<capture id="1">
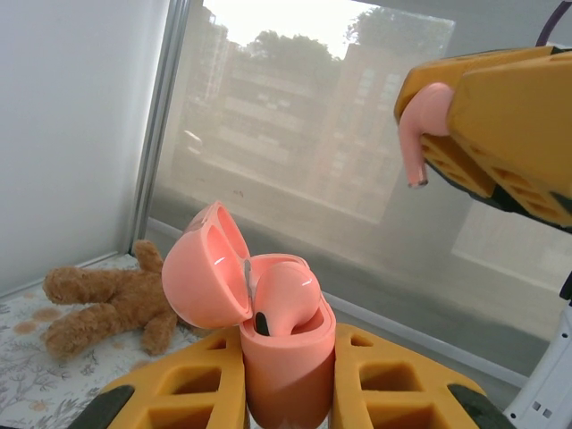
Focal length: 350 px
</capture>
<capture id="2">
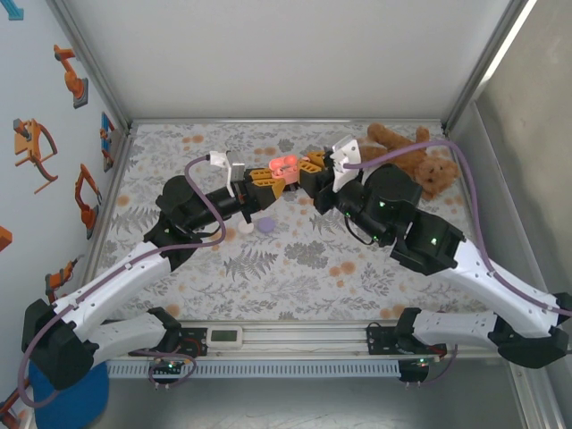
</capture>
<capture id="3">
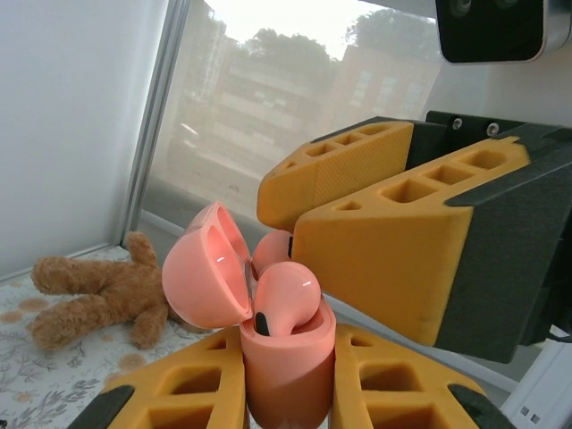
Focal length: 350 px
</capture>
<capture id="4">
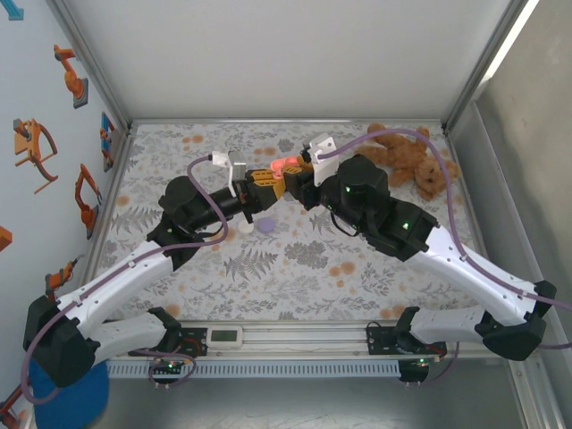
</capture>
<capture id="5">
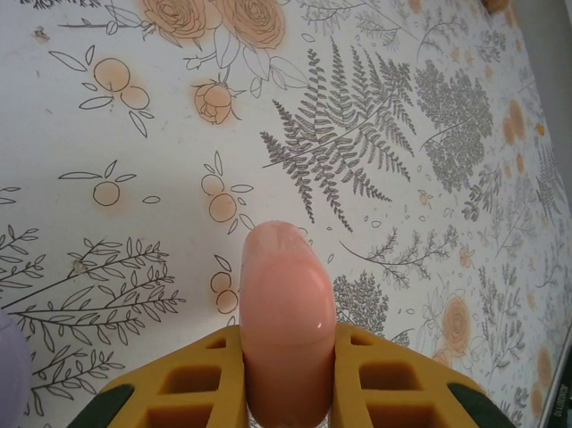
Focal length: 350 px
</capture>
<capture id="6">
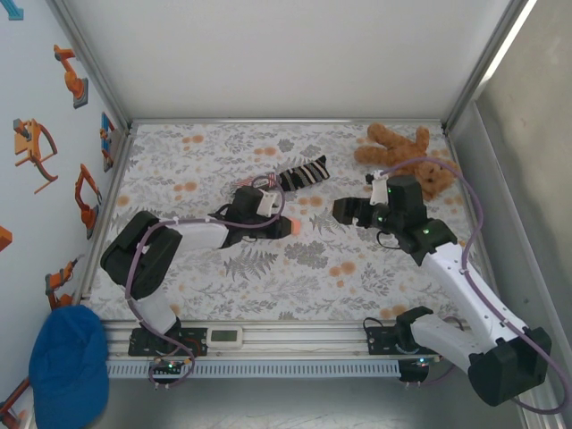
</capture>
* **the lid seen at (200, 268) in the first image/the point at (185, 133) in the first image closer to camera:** the lid seen at (200, 268) in the first image
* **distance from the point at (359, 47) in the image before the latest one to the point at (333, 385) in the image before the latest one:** 20.5 cm
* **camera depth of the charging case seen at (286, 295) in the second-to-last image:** 7.1 cm
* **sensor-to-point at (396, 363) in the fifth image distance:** 7.1 cm
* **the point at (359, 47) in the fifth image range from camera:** 21.8 cm
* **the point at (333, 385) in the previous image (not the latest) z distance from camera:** 7.5 cm
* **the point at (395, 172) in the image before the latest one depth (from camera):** 22.4 cm
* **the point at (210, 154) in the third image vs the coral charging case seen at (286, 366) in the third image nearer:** the coral charging case seen at (286, 366) in the third image
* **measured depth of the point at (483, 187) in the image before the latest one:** 31.0 cm
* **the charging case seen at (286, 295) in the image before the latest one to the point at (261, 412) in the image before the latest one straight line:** 2.9 cm
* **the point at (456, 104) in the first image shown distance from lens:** 9.4 cm
